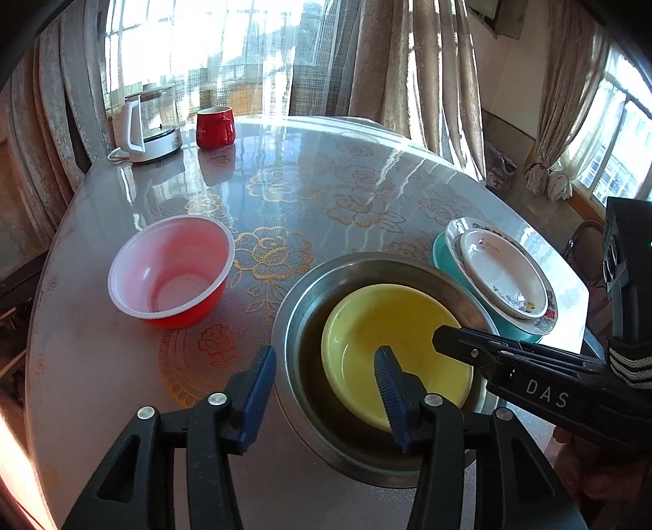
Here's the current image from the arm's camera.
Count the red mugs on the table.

There is one red mug.

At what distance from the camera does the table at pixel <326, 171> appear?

0.417 meters

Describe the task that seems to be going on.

Grippers seem to be stacking or sorting bowls and dishes on a table.

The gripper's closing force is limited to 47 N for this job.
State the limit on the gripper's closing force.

The closing force is limited to 47 N.

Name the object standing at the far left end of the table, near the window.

a glass kettle with a white handle

